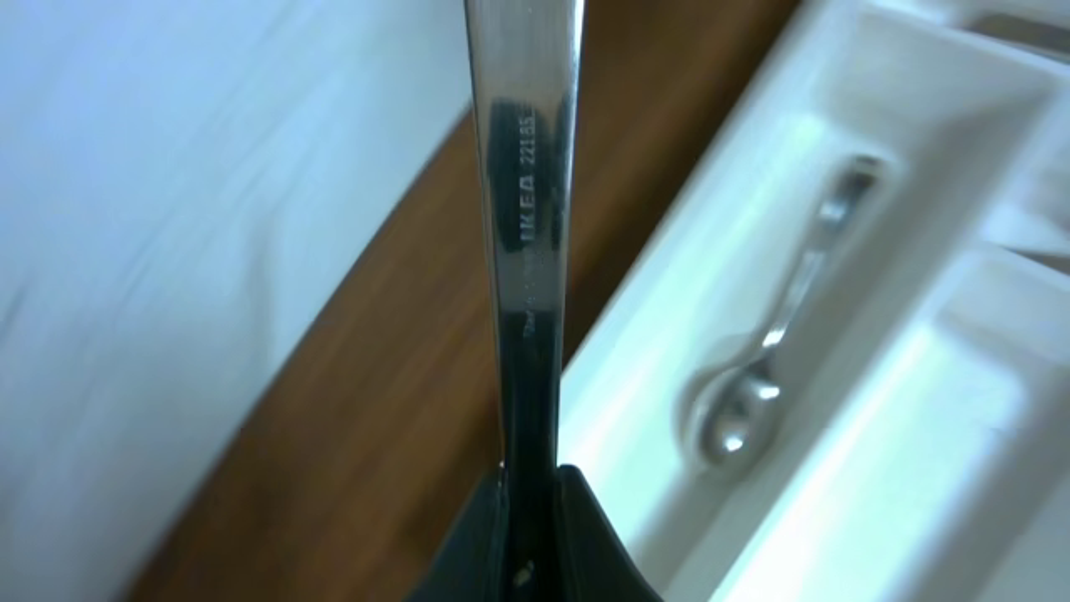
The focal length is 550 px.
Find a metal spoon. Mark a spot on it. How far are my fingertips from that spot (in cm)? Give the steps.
Where the fingertips would meet: at (532, 494), depth ≈ 9.5 cm
Metal spoon: at (733, 420), depth ≈ 28.9 cm
Forward = object depth - fingertip depth = 28.9 - 9.5 = 19.4 cm
Right of the fingertips ≈ 10.5 cm
Down from the fingertips ≈ 2.9 cm
Total distance = √(forward² + right² + down²) = √(19.4² + 10.5² + 2.9²) = 22.2 cm
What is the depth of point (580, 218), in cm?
34.5
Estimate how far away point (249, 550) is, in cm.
39.2
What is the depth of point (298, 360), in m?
0.41
